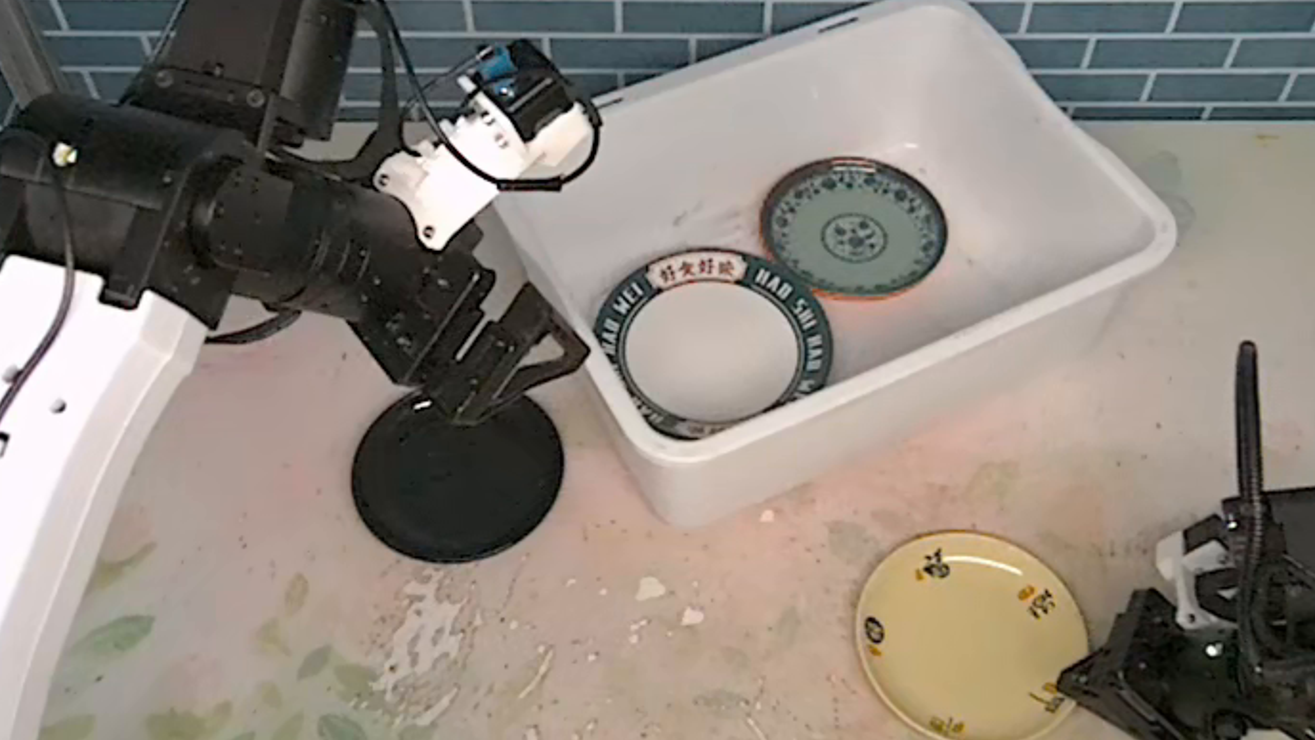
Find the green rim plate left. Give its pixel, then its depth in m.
(706, 345), 1.068 m
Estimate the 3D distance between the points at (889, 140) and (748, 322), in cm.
23.3
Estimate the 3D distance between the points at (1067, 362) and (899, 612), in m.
0.27
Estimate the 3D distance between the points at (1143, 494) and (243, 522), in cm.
64.5
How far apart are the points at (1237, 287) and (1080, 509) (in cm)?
26.8
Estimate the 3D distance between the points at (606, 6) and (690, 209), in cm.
18.5
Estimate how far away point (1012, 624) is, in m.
0.94
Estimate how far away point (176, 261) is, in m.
0.46
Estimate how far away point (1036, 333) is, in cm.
92.5
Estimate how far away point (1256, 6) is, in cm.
117.5
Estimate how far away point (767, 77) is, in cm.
107.5
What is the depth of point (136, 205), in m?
0.45
